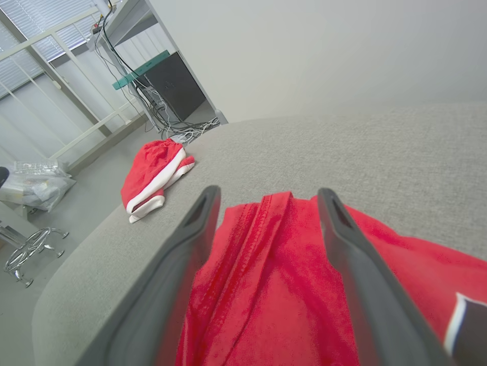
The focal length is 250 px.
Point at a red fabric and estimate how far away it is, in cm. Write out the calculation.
Location: (154, 155)
Edge pixels: (120, 190), (170, 139)
Size in pixels = √((170 - 120)² + (190 - 139)²) = 71 px
True size ≈ 12.9 cm
Depth = focal length · true size / size in pixels = 250 · 12.9 / 71 = 45.4 cm
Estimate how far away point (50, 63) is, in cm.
230.1
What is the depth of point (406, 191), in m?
0.193
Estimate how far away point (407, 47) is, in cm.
47.9
